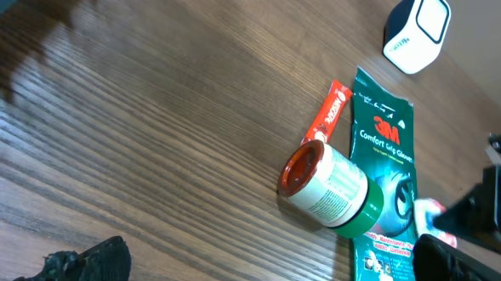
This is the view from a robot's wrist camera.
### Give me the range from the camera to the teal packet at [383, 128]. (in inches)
The camera sees the teal packet at [383, 128] at a depth of 15.3 inches.

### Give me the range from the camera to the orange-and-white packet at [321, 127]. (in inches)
The camera sees the orange-and-white packet at [321, 127] at a depth of 13.0 inches.

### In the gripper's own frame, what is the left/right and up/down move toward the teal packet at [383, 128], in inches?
The in-plane displacement from the gripper axis to the teal packet at [383, 128] amounts to 6.1 inches to the right and 2.7 inches down.

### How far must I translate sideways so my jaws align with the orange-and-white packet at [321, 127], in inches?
The off-center distance of the orange-and-white packet at [321, 127] from the gripper centerline is 2.3 inches to the right.

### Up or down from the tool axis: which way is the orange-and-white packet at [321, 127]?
To aim directly at the orange-and-white packet at [321, 127], the end effector must shift, in its own frame, down.

